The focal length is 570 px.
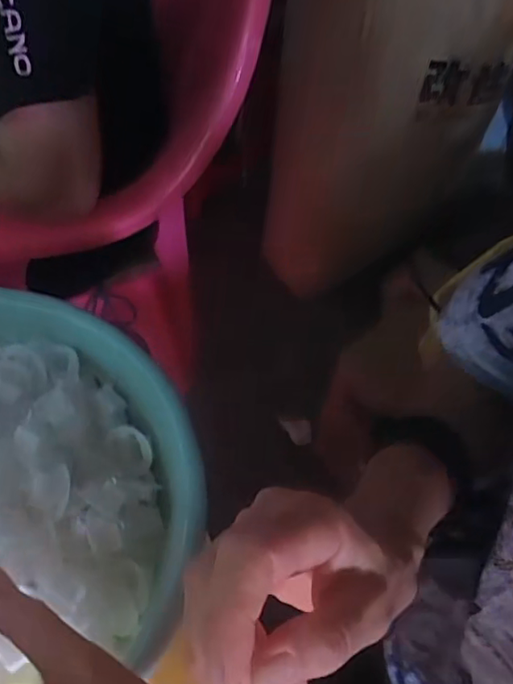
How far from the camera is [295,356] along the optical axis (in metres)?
1.04

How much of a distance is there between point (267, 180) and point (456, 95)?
0.32 meters

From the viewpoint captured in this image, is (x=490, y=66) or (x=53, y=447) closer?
(x=53, y=447)

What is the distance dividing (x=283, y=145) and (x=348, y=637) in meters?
0.95

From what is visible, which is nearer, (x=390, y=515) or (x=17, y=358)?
(x=390, y=515)

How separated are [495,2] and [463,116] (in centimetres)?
12.8

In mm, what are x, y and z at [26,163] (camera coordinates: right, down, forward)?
(-208, -150, 534)

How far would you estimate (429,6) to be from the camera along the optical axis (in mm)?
841

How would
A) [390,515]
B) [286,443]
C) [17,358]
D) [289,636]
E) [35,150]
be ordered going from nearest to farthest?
[289,636], [390,515], [17,358], [35,150], [286,443]

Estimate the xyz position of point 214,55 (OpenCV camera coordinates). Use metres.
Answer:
(-0.061, -0.343, 0.803)

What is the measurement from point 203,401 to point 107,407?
0.64 meters

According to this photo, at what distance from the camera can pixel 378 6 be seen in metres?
0.85

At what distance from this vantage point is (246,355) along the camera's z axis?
101.9 cm

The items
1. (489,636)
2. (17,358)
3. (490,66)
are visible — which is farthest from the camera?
(490,66)

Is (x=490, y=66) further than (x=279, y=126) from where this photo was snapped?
No

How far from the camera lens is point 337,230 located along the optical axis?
43.37 inches

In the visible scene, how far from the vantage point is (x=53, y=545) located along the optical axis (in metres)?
0.28

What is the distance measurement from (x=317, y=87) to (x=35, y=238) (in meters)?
0.53

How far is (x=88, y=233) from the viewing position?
2.045ft

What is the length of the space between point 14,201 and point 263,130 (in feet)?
1.85

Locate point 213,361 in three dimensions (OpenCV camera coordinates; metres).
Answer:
(-0.082, 0.045, 1.003)

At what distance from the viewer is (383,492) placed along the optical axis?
0.30 metres

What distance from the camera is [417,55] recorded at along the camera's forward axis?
0.87m
